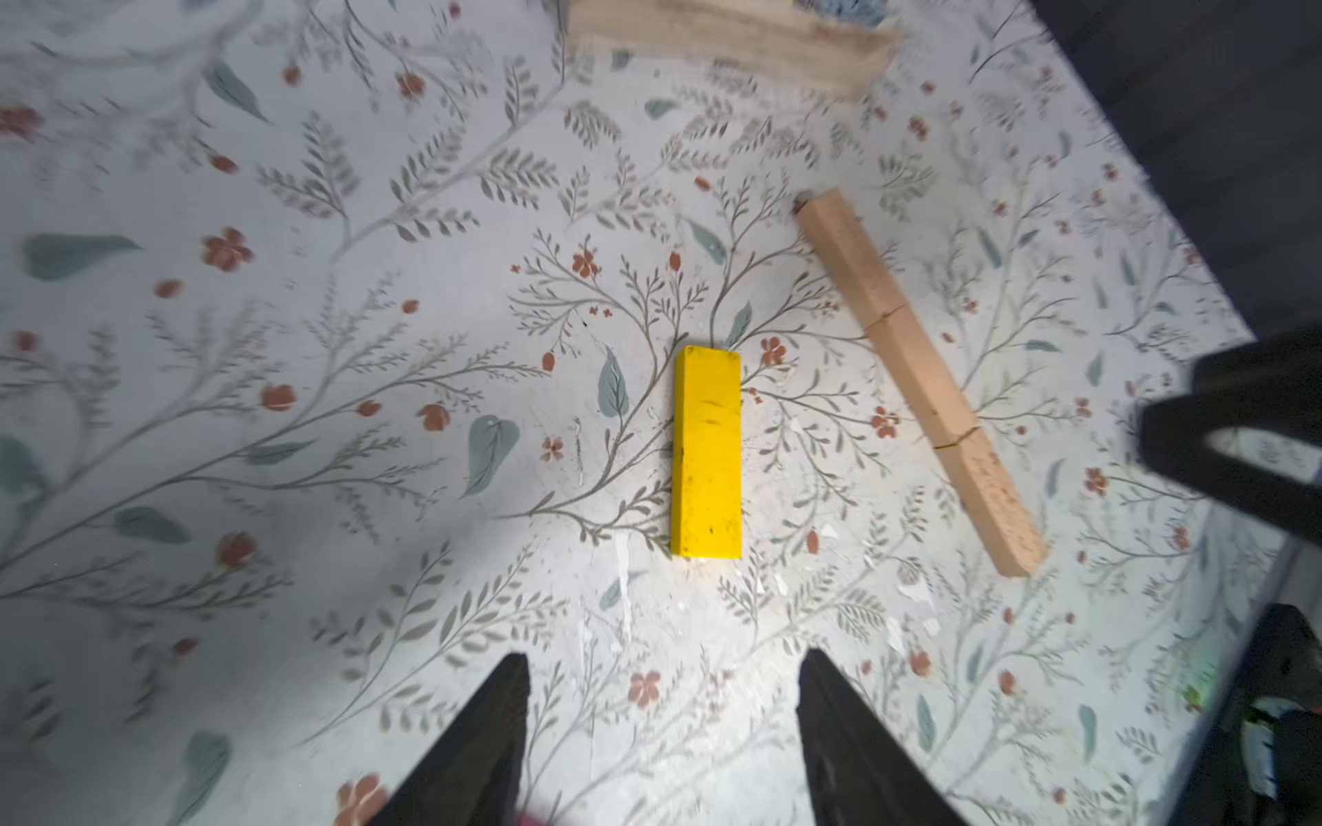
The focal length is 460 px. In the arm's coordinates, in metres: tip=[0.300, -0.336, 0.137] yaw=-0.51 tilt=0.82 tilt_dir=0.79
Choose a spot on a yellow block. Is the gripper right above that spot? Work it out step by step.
Yellow block: at (704, 503)
Where the gripper would land: (590, 623)
Offset right in the image ≈ 0.044 m
Offset up in the image ≈ 0.045 m
Image right, in the arm's axes = (cos(yaw), sin(yaw)) = (cos(-0.51), sin(-0.51)) = (0.873, -0.488)
Image up, in the arm's axes = (-sin(yaw), cos(yaw)) = (0.488, 0.873)
Move = offset right × image right + offset up × image up = 0.044 × (0.873, -0.488) + 0.045 × (0.488, 0.873) = (0.060, 0.018) m
Target = tip + move = (0.300, -0.336) + (0.060, 0.018) = (0.360, -0.318) m
Length of the move = √(0.060² + 0.018²) = 0.063 m
Lined up (within 0.02 m)? 0.063 ≥ 0.02, so no
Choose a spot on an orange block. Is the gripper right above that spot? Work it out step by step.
Orange block: at (828, 221)
Where the gripper would land: (590, 623)
Offset right in the image ≈ 0.120 m
Offset up in the image ≈ 0.192 m
Image right, in the arm's axes = (cos(yaw), sin(yaw)) = (cos(-0.51), sin(-0.51)) = (0.873, -0.488)
Image up, in the arm's axes = (-sin(yaw), cos(yaw)) = (0.488, 0.873)
Move = offset right × image right + offset up × image up = 0.120 × (0.873, -0.488) + 0.192 × (0.488, 0.873) = (0.198, 0.109) m
Target = tip + move = (0.300, -0.336) + (0.198, 0.109) = (0.498, -0.227) m
Length of the move = √(0.198² + 0.109²) = 0.226 m
Lined up (within 0.02 m)? 0.226 ≥ 0.02, so no
